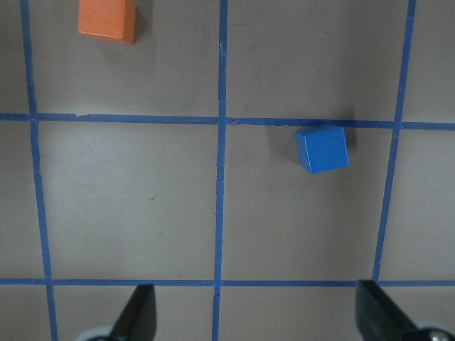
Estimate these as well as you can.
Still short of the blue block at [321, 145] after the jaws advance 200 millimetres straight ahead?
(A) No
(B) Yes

B

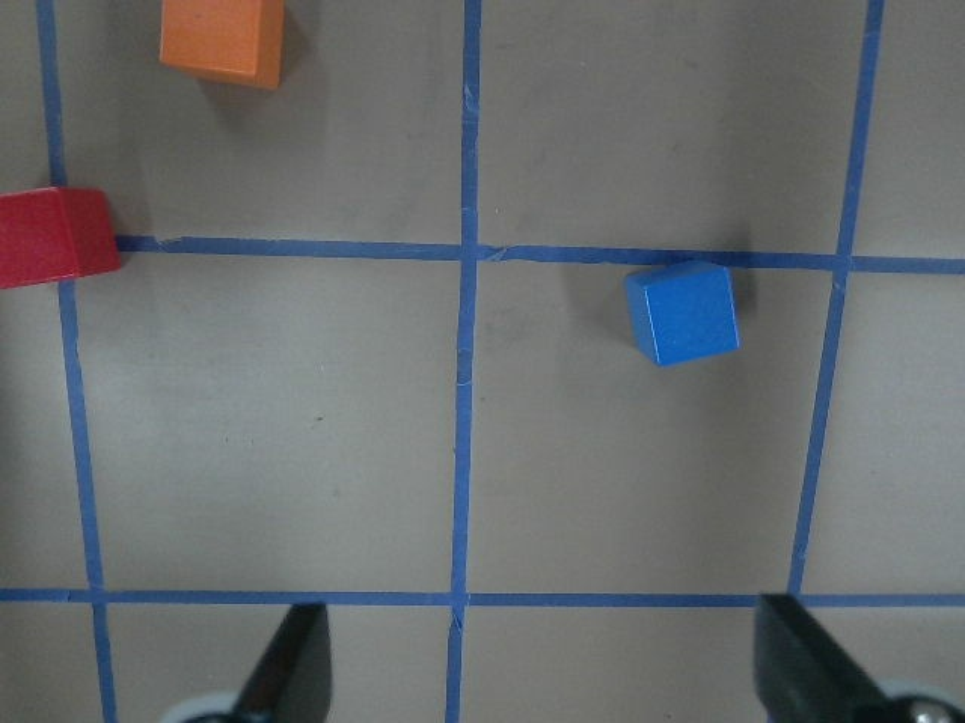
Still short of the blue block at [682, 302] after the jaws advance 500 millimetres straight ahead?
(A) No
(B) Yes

A

